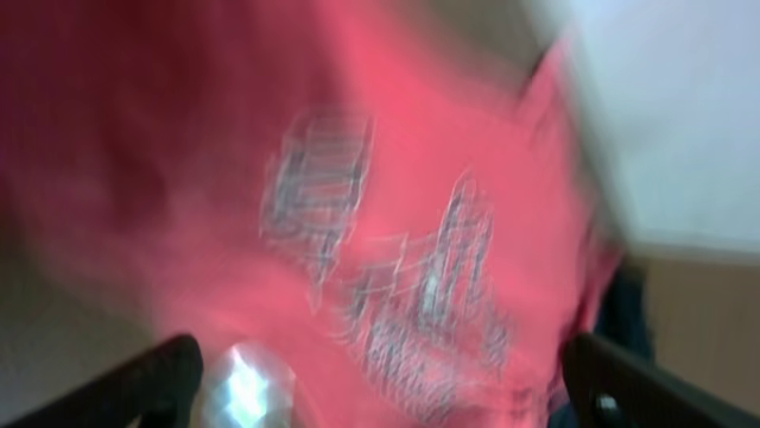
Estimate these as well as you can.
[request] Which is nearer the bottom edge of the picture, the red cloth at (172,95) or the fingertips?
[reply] the fingertips
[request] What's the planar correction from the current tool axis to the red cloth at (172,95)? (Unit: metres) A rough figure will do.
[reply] 0.08 to the left; 0.05 up
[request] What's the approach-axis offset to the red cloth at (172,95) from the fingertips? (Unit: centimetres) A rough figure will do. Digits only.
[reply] 8
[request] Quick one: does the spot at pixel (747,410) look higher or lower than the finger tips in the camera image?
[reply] lower
